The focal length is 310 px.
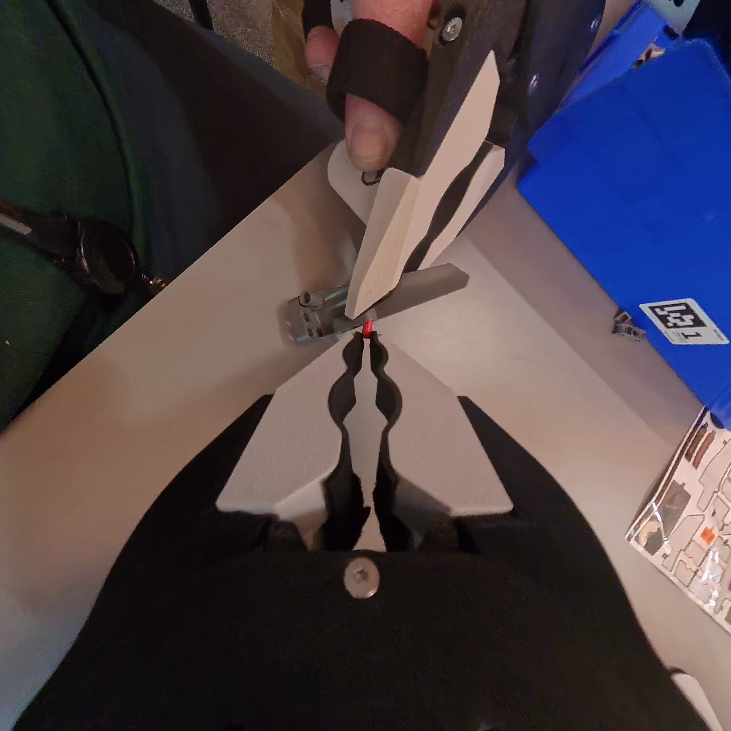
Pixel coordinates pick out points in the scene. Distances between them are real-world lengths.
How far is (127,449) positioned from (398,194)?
173 mm

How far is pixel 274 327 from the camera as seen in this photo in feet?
0.556

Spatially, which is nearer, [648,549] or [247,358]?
[247,358]

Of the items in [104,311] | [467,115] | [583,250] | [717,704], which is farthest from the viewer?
[717,704]

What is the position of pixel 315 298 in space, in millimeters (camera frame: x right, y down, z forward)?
(-25, -34, 154)

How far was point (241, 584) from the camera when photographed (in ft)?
0.159

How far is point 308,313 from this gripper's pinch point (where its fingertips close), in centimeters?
3.2

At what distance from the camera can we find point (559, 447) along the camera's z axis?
21.4cm

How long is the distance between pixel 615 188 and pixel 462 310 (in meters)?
0.095

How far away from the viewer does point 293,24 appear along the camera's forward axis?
42.3 cm

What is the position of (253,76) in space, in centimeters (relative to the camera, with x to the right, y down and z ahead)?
(-6.9, -17.8, 18.9)

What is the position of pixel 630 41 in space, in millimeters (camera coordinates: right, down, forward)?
(140, -171, 162)

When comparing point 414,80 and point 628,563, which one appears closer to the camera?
point 414,80

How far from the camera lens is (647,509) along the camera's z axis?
0.763 feet

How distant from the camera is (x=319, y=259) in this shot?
6.85 inches

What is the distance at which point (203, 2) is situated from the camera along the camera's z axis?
521mm

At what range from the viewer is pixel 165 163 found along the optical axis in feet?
0.562

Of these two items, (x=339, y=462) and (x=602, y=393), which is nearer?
(x=339, y=462)

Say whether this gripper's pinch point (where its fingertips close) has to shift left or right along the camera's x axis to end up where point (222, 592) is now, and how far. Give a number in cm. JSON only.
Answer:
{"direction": "left", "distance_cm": 2.3}

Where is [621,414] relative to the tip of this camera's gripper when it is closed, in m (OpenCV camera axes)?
(0.188, 0.051, 0.073)

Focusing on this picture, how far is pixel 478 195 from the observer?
0.151 metres

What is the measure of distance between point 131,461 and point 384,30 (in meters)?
0.208

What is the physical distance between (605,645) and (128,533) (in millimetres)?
195

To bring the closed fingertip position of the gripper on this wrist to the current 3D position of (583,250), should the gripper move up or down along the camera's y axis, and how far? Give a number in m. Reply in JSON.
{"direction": "up", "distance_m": 0.061}

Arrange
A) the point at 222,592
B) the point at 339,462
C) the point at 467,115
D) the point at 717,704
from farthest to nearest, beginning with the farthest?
the point at 717,704
the point at 467,115
the point at 339,462
the point at 222,592

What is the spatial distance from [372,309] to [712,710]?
436 millimetres
